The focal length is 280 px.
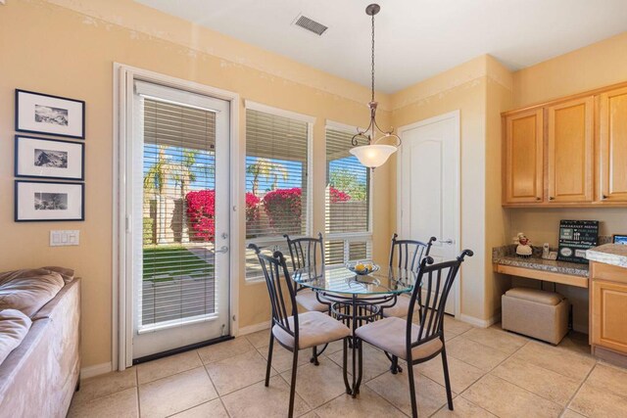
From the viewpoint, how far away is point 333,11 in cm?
244

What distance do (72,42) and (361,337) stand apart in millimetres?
3033

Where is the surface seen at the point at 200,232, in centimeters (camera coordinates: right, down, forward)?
(-109, 23, 270)

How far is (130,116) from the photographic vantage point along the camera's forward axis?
2309 mm

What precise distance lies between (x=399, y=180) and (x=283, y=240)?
1.96 meters

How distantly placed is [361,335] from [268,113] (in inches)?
94.4

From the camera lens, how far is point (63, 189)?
2064 mm

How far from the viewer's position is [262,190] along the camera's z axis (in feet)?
10.0

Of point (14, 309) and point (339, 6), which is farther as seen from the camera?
point (339, 6)

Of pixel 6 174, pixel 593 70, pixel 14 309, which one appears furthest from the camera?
pixel 593 70

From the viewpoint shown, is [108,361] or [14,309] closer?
[14,309]

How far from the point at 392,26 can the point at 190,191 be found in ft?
8.05

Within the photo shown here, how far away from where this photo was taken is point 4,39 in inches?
75.1

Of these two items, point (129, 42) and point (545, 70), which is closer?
point (129, 42)

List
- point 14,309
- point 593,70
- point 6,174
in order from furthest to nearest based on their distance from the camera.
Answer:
1. point 593,70
2. point 6,174
3. point 14,309

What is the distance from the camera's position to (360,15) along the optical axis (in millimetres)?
2490

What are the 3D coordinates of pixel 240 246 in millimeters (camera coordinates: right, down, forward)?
(-747, 381, 2881)

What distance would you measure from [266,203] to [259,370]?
5.24 ft

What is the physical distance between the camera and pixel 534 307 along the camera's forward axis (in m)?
2.83

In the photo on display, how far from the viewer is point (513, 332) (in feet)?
9.87

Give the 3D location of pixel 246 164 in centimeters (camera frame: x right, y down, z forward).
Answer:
(-70, -46, 293)

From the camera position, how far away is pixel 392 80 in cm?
378

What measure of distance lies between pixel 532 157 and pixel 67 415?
4631mm
